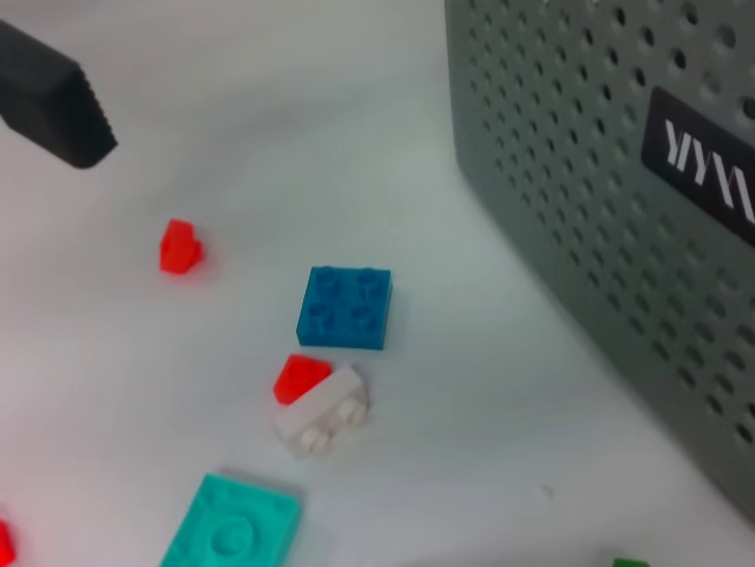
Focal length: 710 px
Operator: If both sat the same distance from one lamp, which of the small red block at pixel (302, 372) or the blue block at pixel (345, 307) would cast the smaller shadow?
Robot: The small red block.
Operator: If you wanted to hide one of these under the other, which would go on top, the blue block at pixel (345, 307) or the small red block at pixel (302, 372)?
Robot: The blue block.
